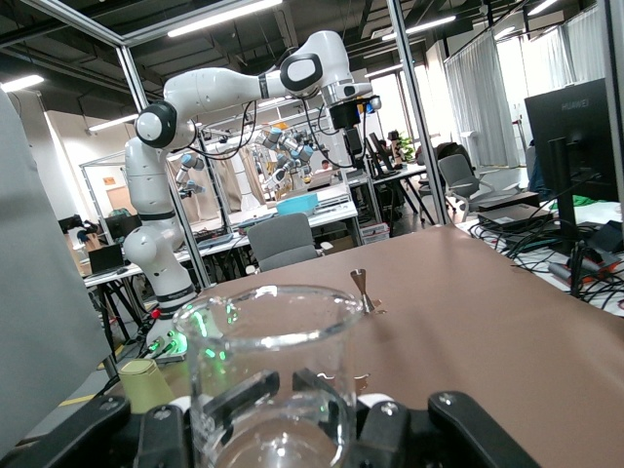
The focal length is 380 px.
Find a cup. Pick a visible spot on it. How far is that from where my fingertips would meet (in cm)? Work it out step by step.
Where the fingertips would meet: at (289, 372), depth: about 16.4 cm
Cup: at (269, 355), depth: about 9.3 cm
Ahead = object depth - fingertip depth = 9.3 - 16.4 = -7.1 cm
Right of the fingertips: about 0.0 cm
Down from the fingertips: about -3.0 cm
Total distance = sqrt(ahead^2 + right^2 + down^2) = sqrt((-7.1)^2 + 0.0^2 + (-3.0)^2) = 7.7 cm
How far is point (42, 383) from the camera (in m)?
1.517
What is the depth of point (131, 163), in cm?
102.7
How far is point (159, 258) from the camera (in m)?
1.053
